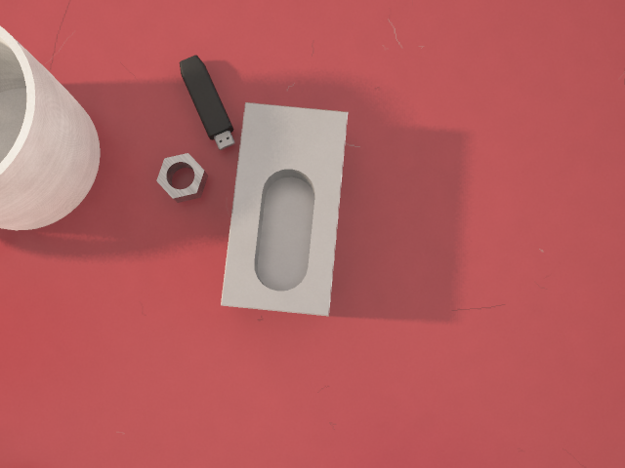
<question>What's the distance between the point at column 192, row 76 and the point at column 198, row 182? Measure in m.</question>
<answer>0.052 m</answer>
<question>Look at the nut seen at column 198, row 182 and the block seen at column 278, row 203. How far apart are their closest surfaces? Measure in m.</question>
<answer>0.017 m</answer>
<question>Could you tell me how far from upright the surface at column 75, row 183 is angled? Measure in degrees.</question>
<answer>3°</answer>
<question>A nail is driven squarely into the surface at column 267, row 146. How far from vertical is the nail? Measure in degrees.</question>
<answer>0°</answer>
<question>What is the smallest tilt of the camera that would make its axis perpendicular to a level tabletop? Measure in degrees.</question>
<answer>8°</answer>
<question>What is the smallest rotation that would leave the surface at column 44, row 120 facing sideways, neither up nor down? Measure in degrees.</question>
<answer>0°</answer>
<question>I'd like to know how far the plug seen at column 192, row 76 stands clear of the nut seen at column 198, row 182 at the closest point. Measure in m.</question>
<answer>0.012 m</answer>
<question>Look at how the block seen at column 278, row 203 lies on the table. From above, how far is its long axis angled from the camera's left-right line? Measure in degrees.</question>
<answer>84°</answer>
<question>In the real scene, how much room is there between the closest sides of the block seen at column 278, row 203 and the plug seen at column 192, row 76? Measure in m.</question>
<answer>0.006 m</answer>
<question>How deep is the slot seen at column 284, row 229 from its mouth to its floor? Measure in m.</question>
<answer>0.014 m</answer>
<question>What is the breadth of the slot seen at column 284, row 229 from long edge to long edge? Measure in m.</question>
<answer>0.022 m</answer>
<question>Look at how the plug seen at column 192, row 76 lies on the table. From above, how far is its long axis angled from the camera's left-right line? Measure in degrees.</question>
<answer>66°</answer>
